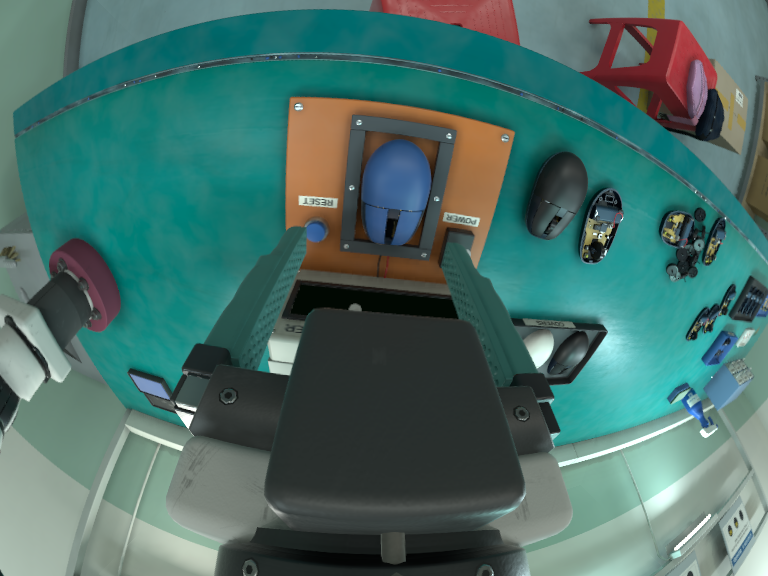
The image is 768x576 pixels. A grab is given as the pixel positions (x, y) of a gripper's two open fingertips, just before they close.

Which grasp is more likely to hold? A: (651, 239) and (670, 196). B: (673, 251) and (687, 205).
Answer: B

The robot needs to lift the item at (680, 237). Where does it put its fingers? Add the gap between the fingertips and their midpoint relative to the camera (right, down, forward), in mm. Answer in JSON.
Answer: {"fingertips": [[665, 250], [680, 202]], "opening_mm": 86, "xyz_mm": [459, -97, 292]}

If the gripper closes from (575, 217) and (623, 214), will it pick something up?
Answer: Yes

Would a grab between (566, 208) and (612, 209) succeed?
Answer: No

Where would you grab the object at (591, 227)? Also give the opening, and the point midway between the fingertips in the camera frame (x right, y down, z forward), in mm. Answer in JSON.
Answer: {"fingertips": [[576, 222], [620, 229]], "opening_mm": 85, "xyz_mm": [278, -80, 298]}

